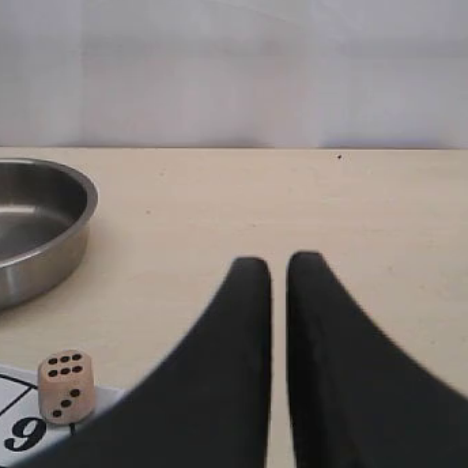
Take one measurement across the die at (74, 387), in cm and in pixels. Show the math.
Physical size ≈ 3.0 cm
Opposite edges: (38, 387), (94, 387)
Size in pixels = 94 − 38 = 56 px
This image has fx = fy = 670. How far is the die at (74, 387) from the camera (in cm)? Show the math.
Distance from the camera = focal length × physical size ÷ size in pixels = 670 × 3.0 ÷ 56 = 35.9 cm
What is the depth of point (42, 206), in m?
0.58
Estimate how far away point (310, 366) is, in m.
0.08
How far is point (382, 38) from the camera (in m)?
0.68
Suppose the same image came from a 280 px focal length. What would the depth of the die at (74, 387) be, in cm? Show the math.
Distance from the camera = focal length × physical size ÷ size in pixels = 280 × 3.0 ÷ 56 = 15.0 cm
